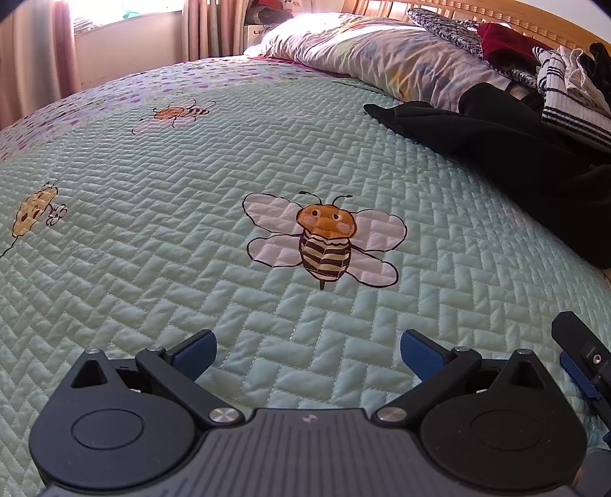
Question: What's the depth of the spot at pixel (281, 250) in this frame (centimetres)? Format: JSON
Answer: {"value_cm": 21.6}

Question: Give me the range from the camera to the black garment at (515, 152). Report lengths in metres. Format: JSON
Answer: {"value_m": 0.286}

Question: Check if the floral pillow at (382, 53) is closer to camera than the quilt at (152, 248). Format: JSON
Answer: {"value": false}

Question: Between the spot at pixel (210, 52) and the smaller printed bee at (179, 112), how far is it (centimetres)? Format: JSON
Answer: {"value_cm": 195.4}

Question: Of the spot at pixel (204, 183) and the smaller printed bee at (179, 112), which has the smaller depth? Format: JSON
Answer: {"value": "spot at pixel (204, 183)"}

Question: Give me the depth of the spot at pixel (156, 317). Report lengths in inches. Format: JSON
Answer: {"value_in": 6.5}

